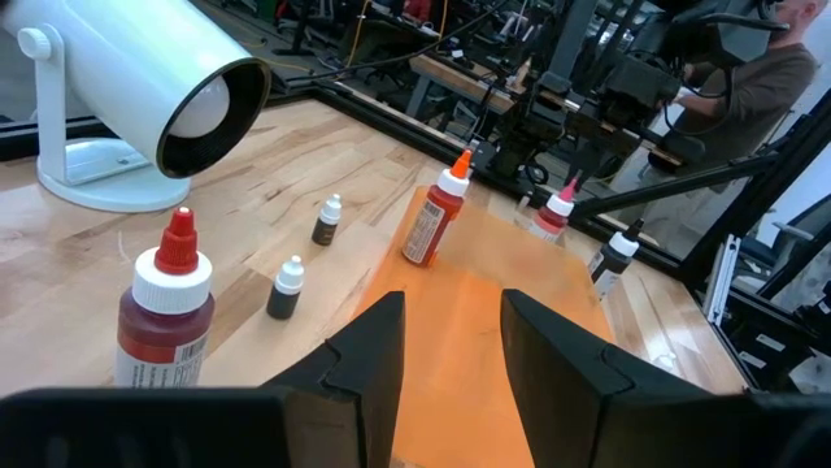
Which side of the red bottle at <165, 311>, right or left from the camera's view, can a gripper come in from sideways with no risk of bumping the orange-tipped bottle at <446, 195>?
Left.

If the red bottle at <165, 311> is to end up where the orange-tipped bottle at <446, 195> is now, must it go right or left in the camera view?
Right.

